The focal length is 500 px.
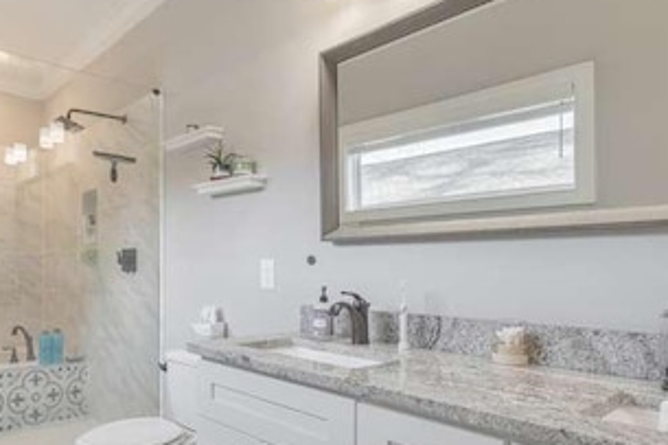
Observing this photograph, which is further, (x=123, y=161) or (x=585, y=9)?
(x=123, y=161)

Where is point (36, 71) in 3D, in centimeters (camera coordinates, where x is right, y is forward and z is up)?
(-190, 302, 97)

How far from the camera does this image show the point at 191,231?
246 centimetres

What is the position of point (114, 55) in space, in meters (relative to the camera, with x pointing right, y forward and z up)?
(-1.36, 3.02, 1.01)

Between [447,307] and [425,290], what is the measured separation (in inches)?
3.5

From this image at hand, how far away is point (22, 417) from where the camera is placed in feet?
8.10

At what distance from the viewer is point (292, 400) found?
1289 millimetres

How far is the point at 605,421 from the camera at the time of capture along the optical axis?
3.04 feet

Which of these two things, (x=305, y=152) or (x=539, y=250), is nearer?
(x=539, y=250)

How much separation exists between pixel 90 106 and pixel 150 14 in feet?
2.15

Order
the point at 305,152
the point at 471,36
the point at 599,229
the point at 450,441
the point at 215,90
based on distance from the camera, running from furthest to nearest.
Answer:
the point at 215,90, the point at 305,152, the point at 471,36, the point at 599,229, the point at 450,441

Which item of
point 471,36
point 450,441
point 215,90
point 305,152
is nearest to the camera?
point 450,441

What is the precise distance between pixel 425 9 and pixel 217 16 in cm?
110

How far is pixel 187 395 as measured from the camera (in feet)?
6.88

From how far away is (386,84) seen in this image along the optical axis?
1.83 metres

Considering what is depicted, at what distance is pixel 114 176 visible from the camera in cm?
278

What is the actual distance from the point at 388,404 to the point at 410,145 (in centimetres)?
92

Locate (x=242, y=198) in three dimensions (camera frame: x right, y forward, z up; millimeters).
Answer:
(-426, 2225, 98)

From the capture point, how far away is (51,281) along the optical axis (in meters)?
2.67

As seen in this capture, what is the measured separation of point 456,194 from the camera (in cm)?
165

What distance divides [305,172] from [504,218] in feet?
2.50

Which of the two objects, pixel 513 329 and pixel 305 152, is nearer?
pixel 513 329

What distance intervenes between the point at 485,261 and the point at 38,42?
310 centimetres
